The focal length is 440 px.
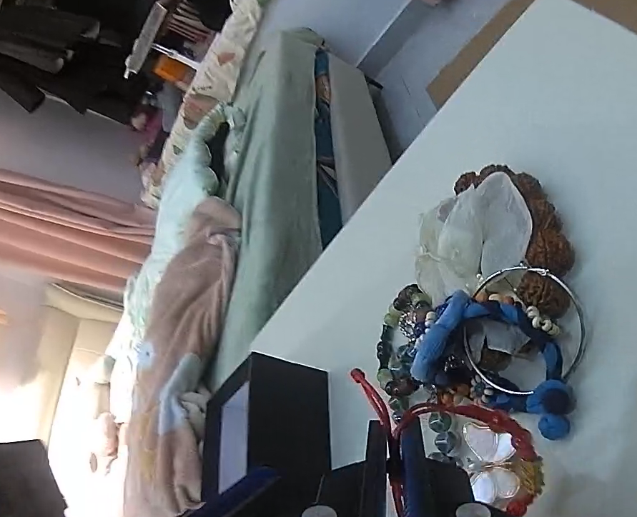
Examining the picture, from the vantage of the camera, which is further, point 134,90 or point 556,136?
point 134,90

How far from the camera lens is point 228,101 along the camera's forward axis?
181.4 centimetres

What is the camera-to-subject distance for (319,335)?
1.130 ft

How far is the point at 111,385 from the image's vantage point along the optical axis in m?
1.573

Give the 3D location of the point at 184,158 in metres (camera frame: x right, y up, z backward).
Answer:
(-0.363, 0.270, -1.121)

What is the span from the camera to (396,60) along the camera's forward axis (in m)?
1.638

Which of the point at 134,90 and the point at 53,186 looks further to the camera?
the point at 134,90

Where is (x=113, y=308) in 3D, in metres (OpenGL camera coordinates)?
(-1.314, -0.272, -2.571)

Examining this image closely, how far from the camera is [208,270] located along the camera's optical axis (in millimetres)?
723

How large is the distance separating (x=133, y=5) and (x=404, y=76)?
1906 mm

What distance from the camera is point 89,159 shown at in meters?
2.296

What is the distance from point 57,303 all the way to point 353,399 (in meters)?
2.776

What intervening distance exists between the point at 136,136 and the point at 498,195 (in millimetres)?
2897

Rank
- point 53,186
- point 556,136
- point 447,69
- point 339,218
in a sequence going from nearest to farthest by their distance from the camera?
point 556,136 < point 339,218 < point 447,69 < point 53,186

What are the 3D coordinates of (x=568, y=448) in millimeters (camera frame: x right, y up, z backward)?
(89, -67, -128)

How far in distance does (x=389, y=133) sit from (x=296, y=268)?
0.903 m

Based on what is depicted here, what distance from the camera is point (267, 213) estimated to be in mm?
708

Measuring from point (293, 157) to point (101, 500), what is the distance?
1626 millimetres

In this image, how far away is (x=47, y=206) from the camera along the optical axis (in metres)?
1.976

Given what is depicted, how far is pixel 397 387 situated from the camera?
21.0 centimetres

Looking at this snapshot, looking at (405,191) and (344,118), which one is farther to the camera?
(344,118)

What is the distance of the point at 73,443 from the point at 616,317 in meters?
2.368

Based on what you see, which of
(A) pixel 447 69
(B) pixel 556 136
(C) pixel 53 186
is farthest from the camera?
(C) pixel 53 186
